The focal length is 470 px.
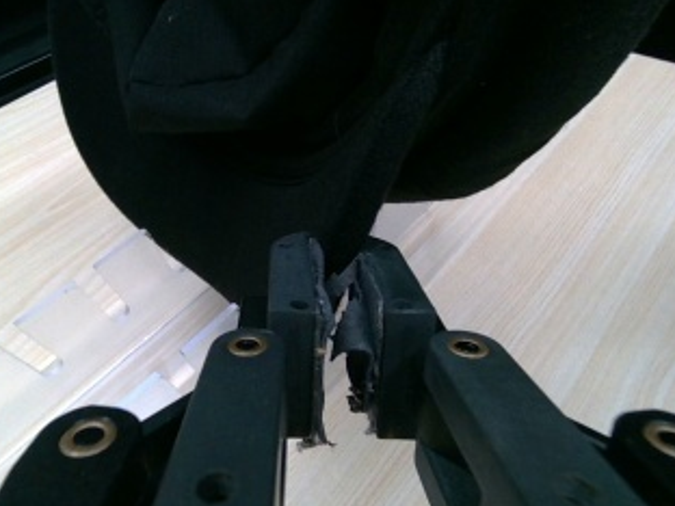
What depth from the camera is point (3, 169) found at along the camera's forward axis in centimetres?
34.9

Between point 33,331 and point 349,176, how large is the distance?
0.570 feet

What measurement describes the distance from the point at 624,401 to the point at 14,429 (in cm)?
29.1

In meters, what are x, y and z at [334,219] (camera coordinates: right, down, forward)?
(-0.001, -0.007, 0.100)

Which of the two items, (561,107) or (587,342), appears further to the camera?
(587,342)

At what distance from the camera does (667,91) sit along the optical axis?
38.7 cm

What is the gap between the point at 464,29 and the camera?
9.2 centimetres

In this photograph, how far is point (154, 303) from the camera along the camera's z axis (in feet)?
0.820

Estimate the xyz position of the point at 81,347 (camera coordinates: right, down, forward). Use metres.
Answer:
(-0.127, 0.047, 0.221)

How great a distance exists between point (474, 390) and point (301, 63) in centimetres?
9.4

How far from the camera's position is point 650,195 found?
1.044 feet

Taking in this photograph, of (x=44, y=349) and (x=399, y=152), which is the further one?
(x=44, y=349)

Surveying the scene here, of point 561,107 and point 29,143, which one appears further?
point 29,143

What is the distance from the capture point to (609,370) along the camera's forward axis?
243 millimetres

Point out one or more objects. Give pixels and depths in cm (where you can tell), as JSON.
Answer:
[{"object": "hanging black fabric garment", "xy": [310, 111], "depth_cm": 13.8}, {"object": "pale wooden counter", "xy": [593, 232], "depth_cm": 29.9}, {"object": "clear notched plastic strip", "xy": [37, 340]}]

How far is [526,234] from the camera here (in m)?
0.299

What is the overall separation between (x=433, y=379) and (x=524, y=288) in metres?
0.218

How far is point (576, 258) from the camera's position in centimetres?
28.7
